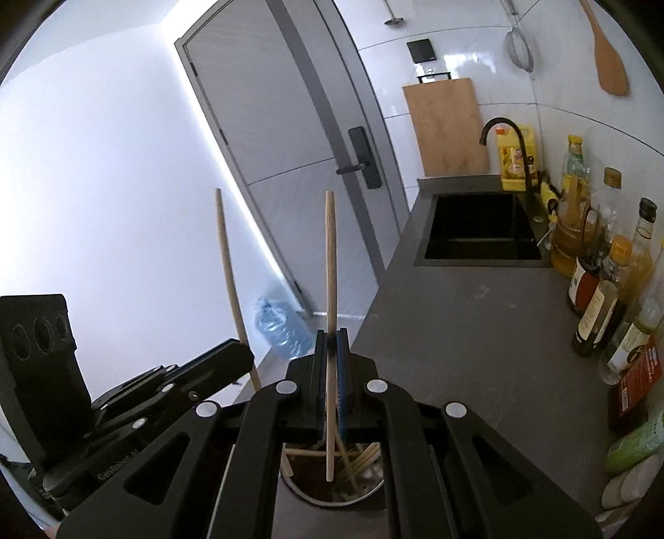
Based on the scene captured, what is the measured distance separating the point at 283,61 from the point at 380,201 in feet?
2.615

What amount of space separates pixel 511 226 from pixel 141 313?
164.1 centimetres

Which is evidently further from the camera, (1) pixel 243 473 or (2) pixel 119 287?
(2) pixel 119 287

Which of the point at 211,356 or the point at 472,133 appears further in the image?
the point at 472,133

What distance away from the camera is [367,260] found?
138.0cm

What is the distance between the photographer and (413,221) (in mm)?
764

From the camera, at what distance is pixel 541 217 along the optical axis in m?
0.535

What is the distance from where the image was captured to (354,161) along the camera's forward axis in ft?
3.368

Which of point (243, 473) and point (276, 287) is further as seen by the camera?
point (276, 287)

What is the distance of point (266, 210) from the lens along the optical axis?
56.92 inches

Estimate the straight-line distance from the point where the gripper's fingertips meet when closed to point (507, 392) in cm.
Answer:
32.5

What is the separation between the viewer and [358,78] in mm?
758

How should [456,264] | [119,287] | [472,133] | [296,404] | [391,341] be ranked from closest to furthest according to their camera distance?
[296,404], [391,341], [456,264], [472,133], [119,287]

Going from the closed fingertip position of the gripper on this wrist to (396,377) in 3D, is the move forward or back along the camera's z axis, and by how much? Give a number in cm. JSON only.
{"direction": "forward", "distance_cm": 24.8}

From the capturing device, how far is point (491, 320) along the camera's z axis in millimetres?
384

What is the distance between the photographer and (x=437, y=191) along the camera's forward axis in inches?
35.07

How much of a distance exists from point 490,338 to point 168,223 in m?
1.356

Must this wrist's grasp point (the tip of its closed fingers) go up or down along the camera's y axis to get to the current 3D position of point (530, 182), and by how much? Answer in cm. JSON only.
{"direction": "up", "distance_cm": 33.6}

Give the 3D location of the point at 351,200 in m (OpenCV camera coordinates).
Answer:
(0.104, -0.358, 1.173)

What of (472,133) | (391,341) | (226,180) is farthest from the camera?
(226,180)

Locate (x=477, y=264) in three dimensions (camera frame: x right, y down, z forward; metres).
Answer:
(0.336, -0.024, 0.508)

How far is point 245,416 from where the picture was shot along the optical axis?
0.211ft

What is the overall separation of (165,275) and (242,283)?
512 mm

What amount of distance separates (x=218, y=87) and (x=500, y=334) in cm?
153.8

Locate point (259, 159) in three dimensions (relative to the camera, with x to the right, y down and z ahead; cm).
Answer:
(-36.8, -61.6, 122.2)

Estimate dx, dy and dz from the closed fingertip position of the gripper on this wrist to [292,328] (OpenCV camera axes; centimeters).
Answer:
(-22.6, 29.5, 141.3)

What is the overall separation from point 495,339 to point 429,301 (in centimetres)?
16.2
